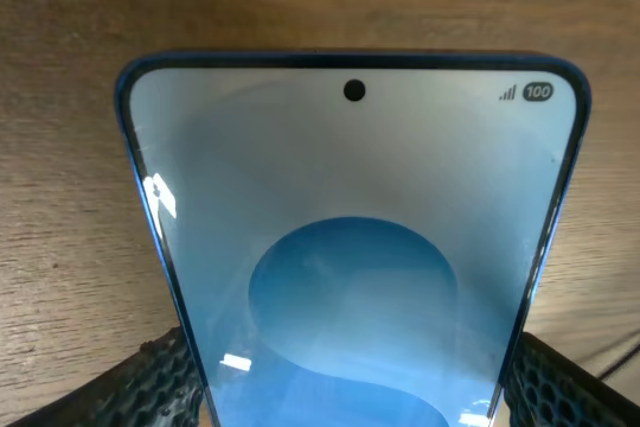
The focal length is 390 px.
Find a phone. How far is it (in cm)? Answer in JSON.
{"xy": [352, 176], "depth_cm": 6.5}
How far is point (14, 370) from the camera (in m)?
0.14
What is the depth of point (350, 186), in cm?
6.6
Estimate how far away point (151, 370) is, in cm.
7.7
